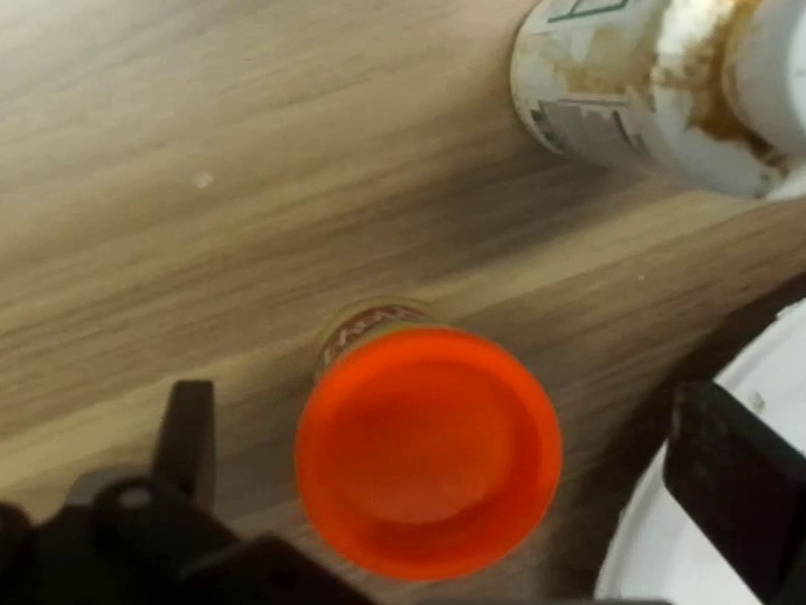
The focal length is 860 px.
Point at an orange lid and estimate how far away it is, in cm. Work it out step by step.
Location: (427, 442)
Endpoints: (295, 453), (560, 453)
Size in pixels = 560 − 295 = 265 px
Actual size ≈ 5.1 cm
Distance from the camera = focal length × actual size ÷ size in pixels = 860 × 5.1 ÷ 265 = 16.6 cm
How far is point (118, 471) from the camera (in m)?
0.221
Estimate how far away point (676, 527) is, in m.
0.207
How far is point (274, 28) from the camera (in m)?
0.195
